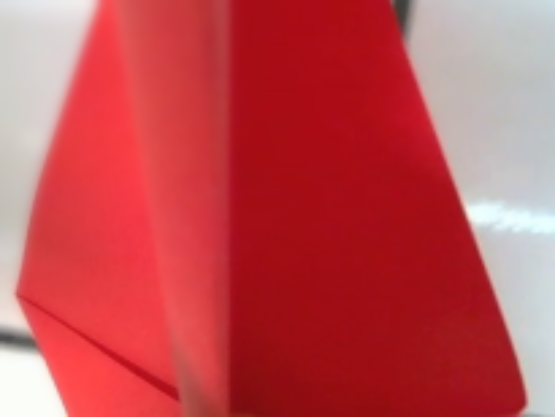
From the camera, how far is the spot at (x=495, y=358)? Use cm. 10.7 cm
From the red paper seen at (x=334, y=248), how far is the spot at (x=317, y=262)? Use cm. 0.4 cm
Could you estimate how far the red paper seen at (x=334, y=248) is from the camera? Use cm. 9.9 cm
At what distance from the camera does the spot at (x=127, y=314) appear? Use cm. 10.6 cm
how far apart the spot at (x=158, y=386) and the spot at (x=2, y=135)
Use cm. 5.8 cm
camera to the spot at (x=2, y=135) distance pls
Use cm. 10.8 cm
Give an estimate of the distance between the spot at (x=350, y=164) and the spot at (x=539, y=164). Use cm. 3.6 cm
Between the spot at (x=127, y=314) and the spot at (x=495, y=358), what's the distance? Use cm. 6.8 cm
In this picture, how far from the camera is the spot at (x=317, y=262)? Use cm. 10.0 cm
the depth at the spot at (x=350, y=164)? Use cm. 9.8 cm
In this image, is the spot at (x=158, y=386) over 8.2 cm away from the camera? yep
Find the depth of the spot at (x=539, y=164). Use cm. 10.9 cm
